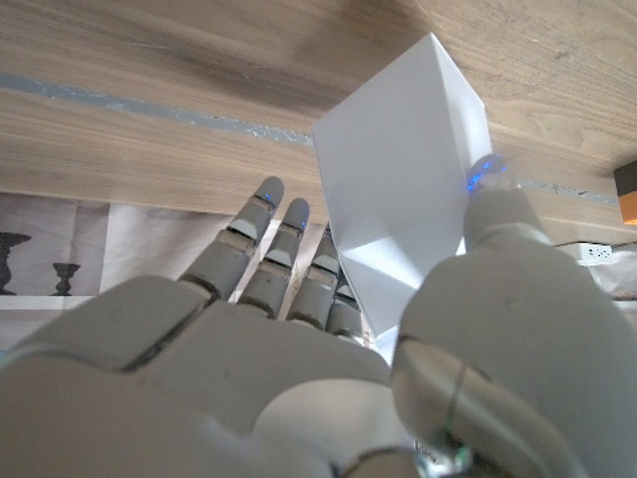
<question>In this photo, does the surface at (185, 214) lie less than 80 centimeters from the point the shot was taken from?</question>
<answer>Yes</answer>
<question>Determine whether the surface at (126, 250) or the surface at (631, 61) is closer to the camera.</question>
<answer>The surface at (631, 61)</answer>
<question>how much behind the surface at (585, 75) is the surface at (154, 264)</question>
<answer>About 27.4 centimeters</answer>
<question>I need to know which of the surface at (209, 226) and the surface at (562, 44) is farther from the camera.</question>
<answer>The surface at (209, 226)</answer>
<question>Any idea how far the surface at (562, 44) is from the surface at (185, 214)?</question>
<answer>About 49.9 centimeters</answer>
